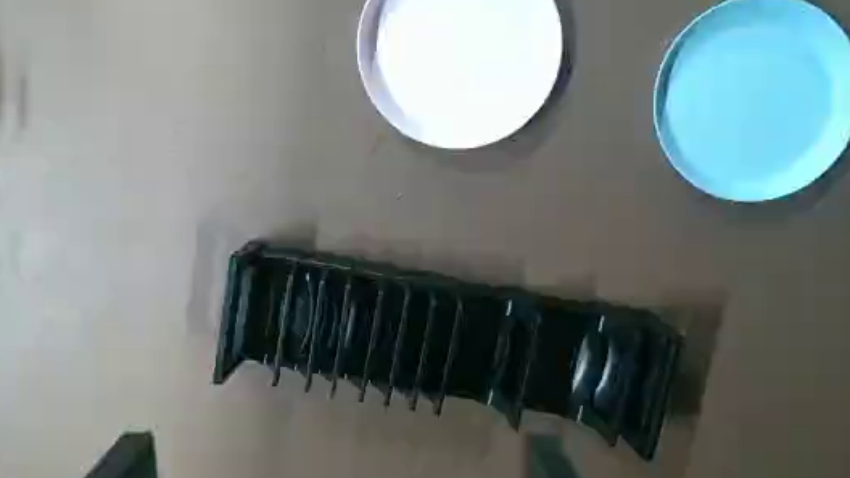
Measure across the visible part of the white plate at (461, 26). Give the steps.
Physical span ≈ 18.8 cm
Edges: (358, 44), (562, 44)
Apparent span = 562 − 358 = 204 px
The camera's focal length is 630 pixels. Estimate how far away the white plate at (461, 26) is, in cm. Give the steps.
Distance = focal length × physical span ÷ apparent span = 630 × 18.8 ÷ 204 = 58.1 cm
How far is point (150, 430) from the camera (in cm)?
64.8
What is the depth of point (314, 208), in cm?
61.0
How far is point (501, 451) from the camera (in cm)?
63.4
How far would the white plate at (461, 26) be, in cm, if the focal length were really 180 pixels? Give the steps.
Distance = focal length × physical span ÷ apparent span = 180 × 18.8 ÷ 204 = 16.6 cm
